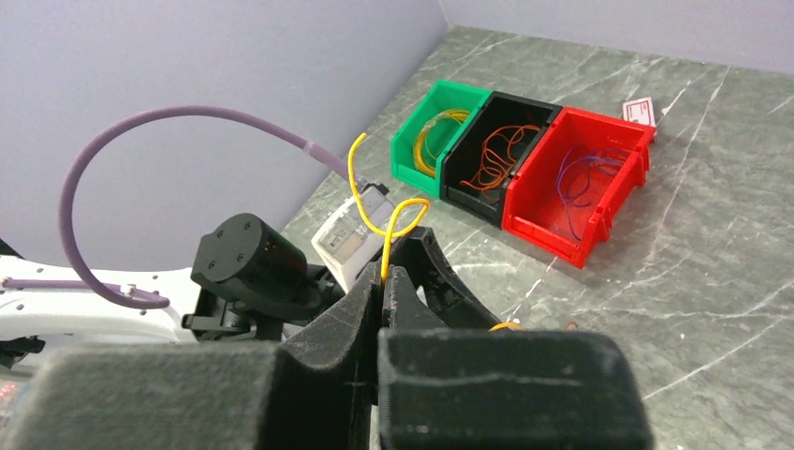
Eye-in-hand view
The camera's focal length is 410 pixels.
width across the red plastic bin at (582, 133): 126 mm.
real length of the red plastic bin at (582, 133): 184 mm.
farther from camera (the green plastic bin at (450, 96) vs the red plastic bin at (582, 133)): The green plastic bin.
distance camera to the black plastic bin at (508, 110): 623 mm.
